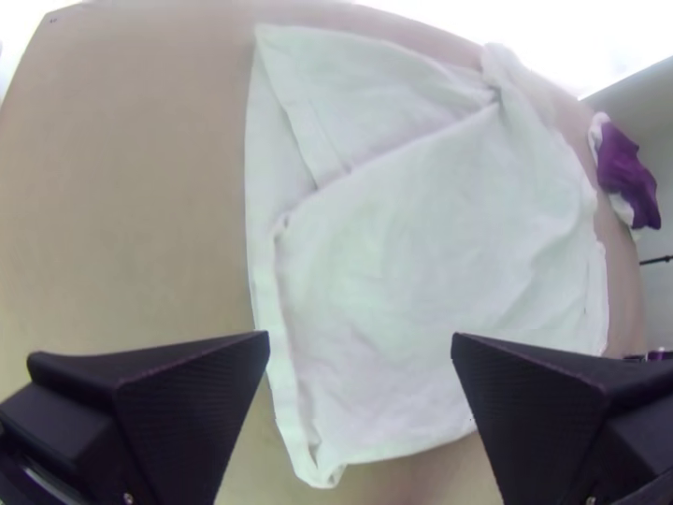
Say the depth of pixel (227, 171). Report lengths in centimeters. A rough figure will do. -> approximately 24cm
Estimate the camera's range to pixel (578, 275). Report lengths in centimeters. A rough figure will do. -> approximately 37cm
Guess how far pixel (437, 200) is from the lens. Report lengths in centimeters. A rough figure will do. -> approximately 31cm
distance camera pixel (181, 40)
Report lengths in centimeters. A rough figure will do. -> approximately 24cm
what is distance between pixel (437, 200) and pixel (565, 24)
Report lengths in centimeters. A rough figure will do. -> approximately 80cm
